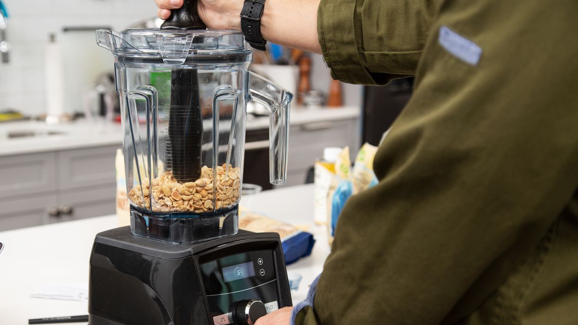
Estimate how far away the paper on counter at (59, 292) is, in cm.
127.2
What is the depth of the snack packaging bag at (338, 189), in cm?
158.5
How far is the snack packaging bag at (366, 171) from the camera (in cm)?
167.7
